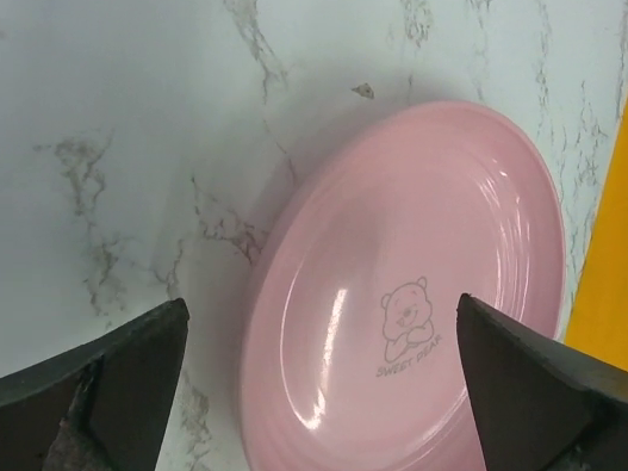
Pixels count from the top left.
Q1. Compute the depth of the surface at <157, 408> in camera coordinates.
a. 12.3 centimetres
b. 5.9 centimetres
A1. a

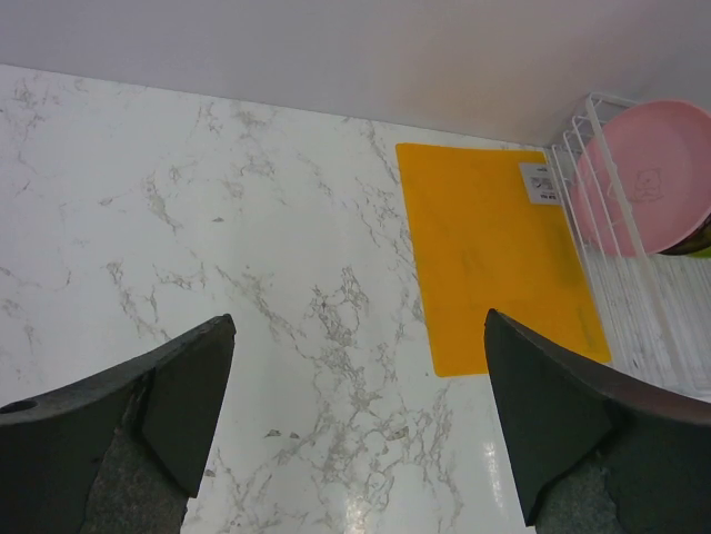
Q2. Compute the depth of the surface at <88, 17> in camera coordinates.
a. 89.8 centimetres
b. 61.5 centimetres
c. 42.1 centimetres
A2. c

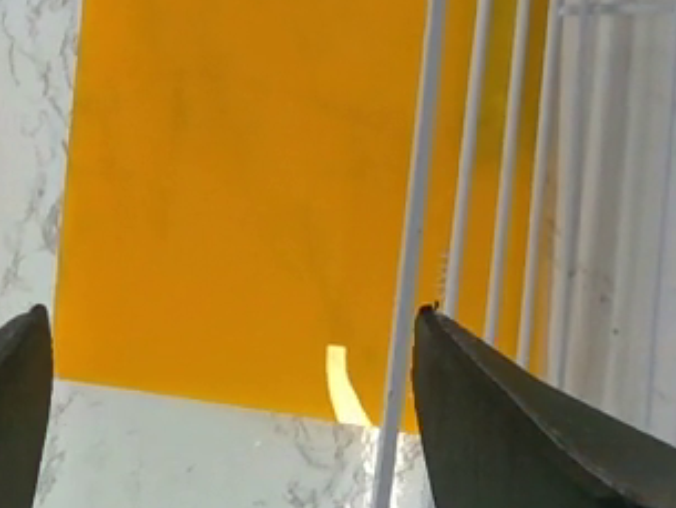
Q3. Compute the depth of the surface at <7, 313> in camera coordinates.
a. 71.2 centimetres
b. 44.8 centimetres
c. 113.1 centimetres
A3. b

